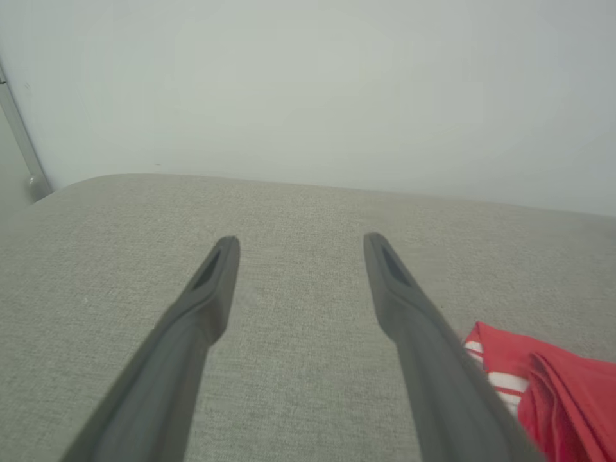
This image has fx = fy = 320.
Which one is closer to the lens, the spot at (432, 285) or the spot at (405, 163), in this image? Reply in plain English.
Of the spot at (432, 285) and the spot at (405, 163), the one in front from the camera's view is the spot at (432, 285).
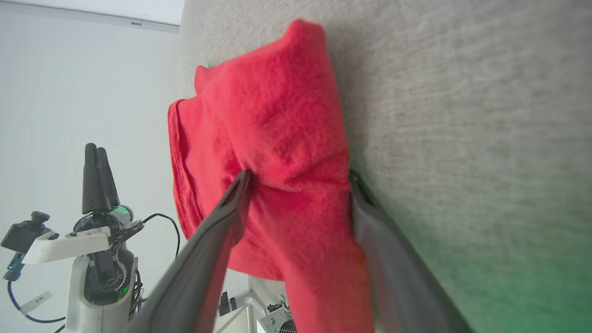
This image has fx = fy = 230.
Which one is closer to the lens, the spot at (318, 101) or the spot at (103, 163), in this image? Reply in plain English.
Of the spot at (318, 101) and the spot at (103, 163), the one in front from the camera's view is the spot at (318, 101).
